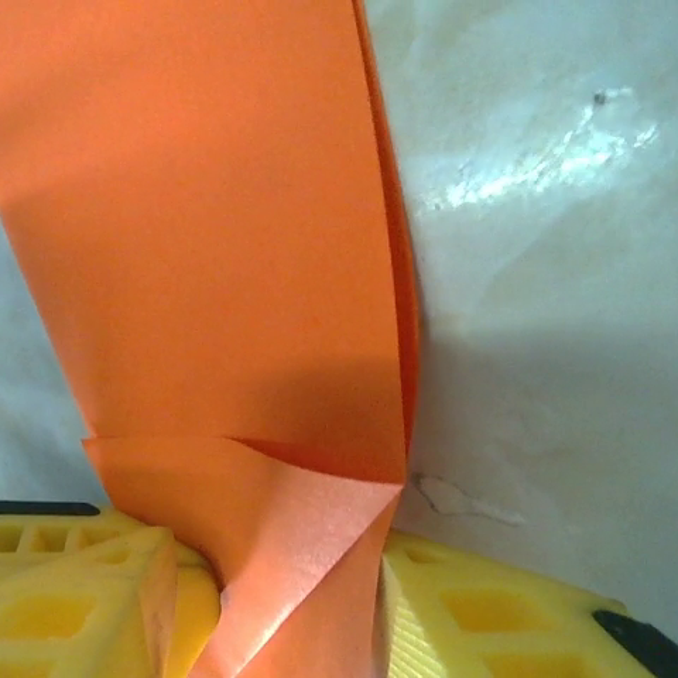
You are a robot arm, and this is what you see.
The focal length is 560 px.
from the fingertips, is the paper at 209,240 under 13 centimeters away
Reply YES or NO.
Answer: YES
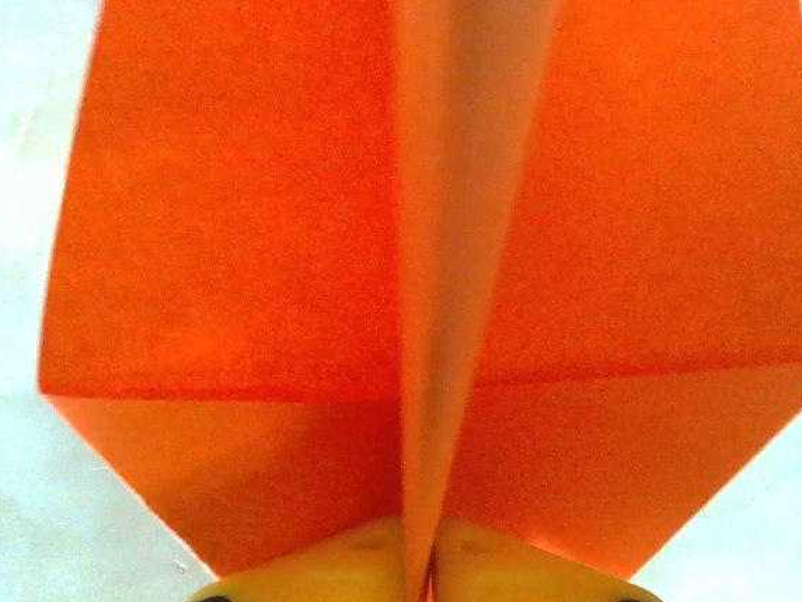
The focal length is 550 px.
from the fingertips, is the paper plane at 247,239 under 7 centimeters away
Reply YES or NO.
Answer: YES
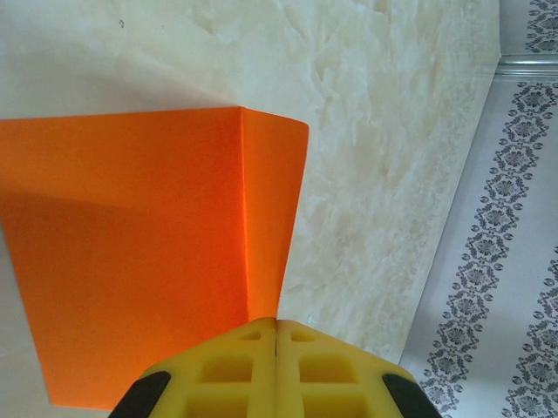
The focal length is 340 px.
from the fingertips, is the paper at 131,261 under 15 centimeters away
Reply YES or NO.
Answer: YES
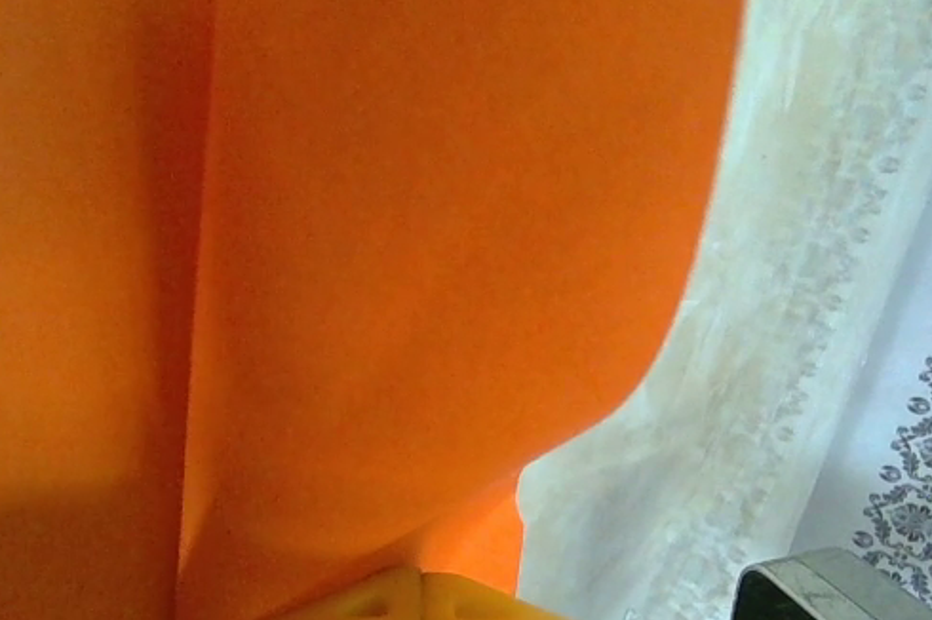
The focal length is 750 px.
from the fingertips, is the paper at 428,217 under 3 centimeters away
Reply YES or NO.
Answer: NO
